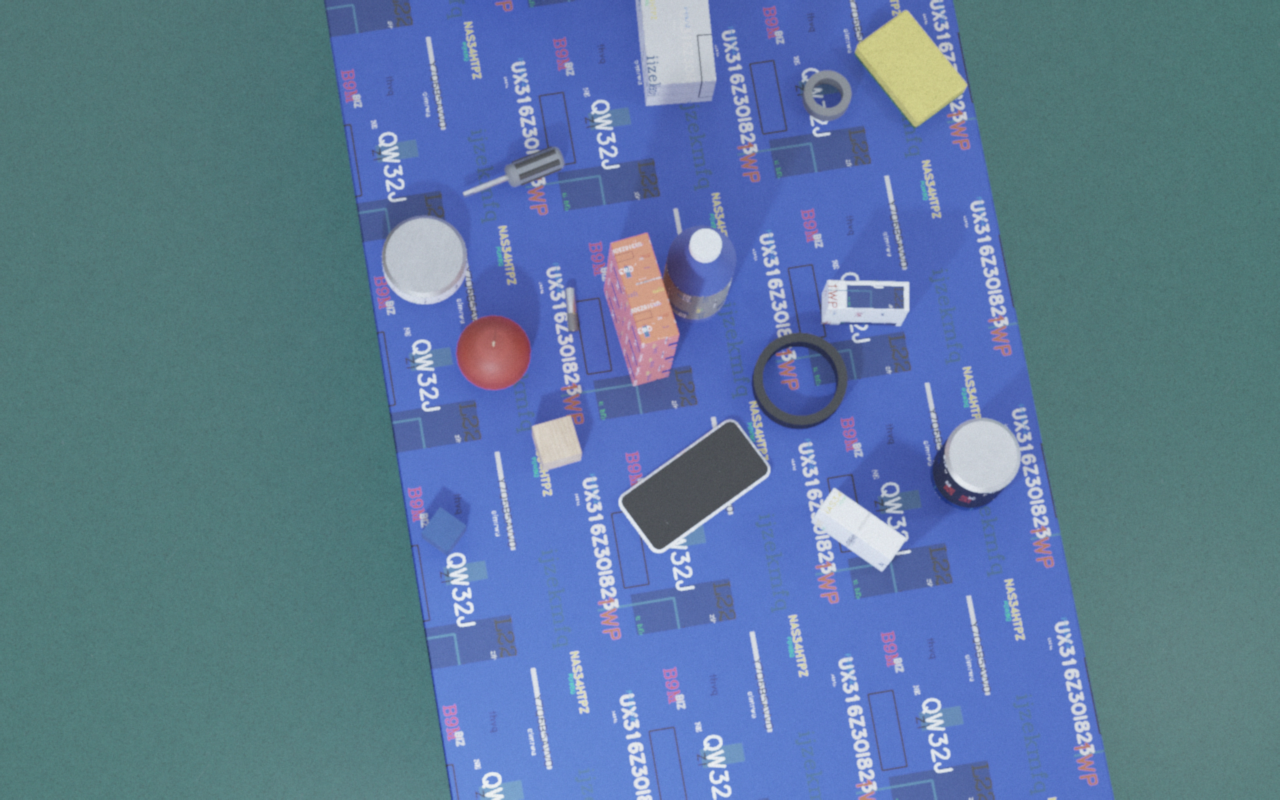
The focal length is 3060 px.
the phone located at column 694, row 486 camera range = 10.0 ft
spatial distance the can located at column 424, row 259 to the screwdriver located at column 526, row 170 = 0.5 ft
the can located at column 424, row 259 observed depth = 10.0 ft
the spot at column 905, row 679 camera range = 9.9 ft
